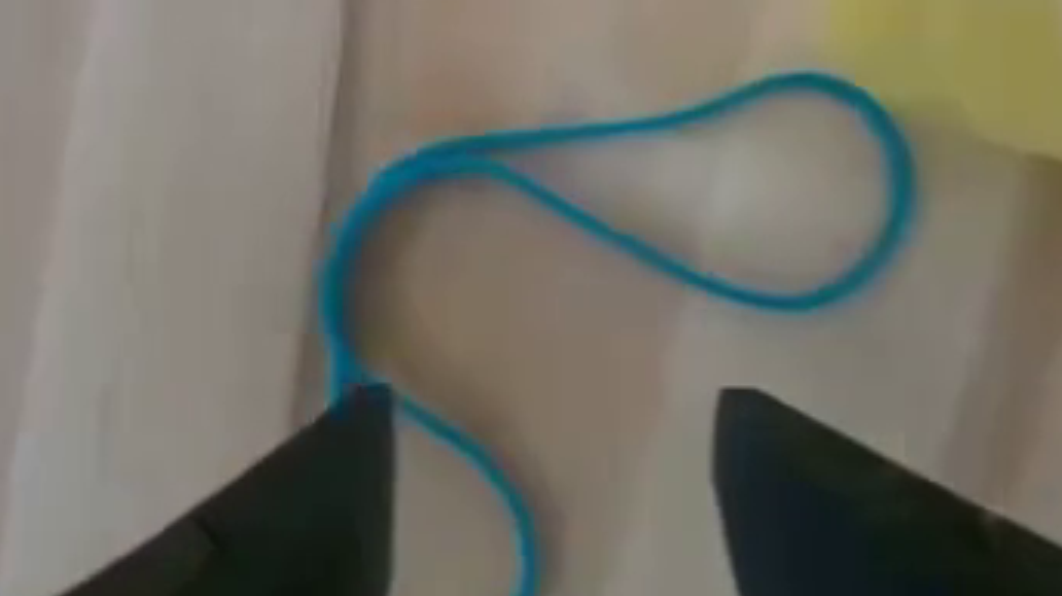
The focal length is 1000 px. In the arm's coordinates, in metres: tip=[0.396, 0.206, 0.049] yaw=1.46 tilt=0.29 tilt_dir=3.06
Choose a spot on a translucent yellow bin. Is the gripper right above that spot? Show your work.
Translucent yellow bin: at (992, 13)
Spot straight below the gripper: (542, 377)
Gap right in the picture ~ 0.061 m
Gap up in the picture ~ 0.051 m
Picture right, in the arm's axes = (cos(yaw), sin(yaw)) = (cos(1.46), sin(1.46)) = (0.111, 0.994)
Picture up, in the arm's axes = (-sin(yaw), cos(yaw)) = (-0.994, 0.111)
Move = gap right * picture right + gap up * picture up = 0.061 * (0.111, 0.994) + 0.051 * (-0.994, 0.111) = (-0.044, 0.066) m
New position = tip + move = (0.396, 0.206) + (-0.044, 0.066) = (0.352, 0.272) m
Length of the move = sqrt((-0.044)**2 + 0.066**2) = 0.079 m
Lined up (within 0.02 m)? 0.079 >= 0.02, so no
